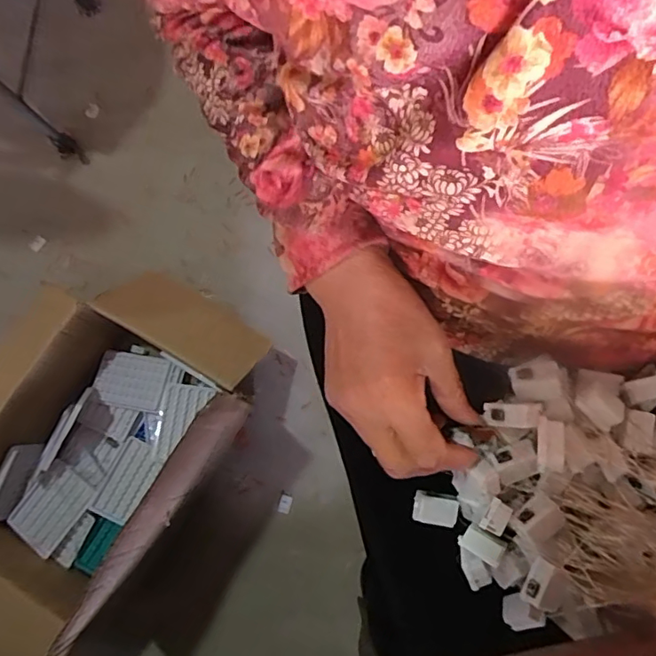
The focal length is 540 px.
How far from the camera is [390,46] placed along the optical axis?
18.0 cm

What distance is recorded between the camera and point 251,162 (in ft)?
1.085

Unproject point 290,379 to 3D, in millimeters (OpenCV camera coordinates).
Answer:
(-66, 92, 963)

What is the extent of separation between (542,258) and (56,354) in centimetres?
79.6

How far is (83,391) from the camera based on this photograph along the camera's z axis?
0.907 meters

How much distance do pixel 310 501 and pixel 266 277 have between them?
398 millimetres

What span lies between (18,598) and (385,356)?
0.838 meters

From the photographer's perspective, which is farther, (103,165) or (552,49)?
(103,165)

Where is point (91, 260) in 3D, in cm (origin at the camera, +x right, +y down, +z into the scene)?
(-42.7, -12.2, 99.5)

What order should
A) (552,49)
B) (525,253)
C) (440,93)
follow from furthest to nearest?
(525,253)
(440,93)
(552,49)

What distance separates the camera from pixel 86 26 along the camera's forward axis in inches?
44.37

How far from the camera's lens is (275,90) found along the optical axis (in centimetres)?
31.7

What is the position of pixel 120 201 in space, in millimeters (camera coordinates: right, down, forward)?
(-398, -241, 1054)

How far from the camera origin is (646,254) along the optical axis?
0.231 metres

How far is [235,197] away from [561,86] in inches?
36.15

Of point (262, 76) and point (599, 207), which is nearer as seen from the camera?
point (599, 207)

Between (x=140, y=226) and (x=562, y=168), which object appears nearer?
(x=562, y=168)

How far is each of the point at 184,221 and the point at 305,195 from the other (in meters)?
0.771

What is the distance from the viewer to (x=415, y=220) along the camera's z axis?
0.797 feet

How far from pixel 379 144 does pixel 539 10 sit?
0.085 m

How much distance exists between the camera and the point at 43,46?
1009 mm

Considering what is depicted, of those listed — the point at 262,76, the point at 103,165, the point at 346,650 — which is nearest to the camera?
the point at 262,76

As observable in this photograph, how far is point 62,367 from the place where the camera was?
873 millimetres
